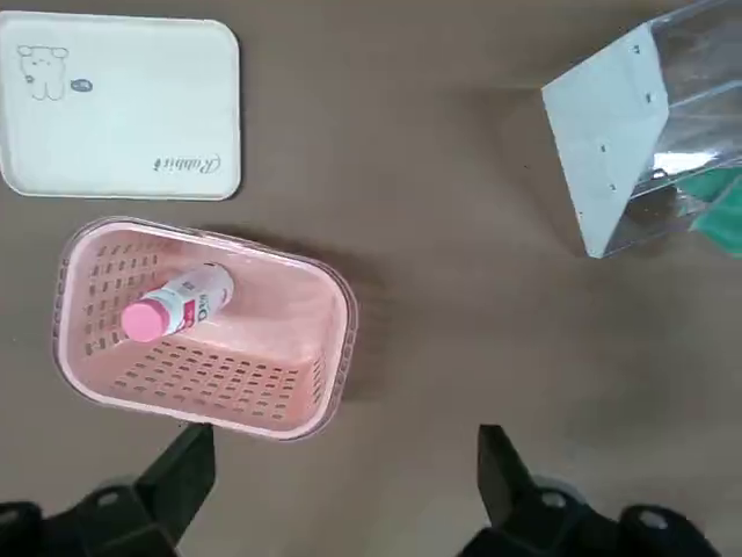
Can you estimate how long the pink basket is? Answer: 29.7 cm
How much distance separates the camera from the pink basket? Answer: 60.4 cm
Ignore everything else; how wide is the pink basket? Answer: 20.0 cm
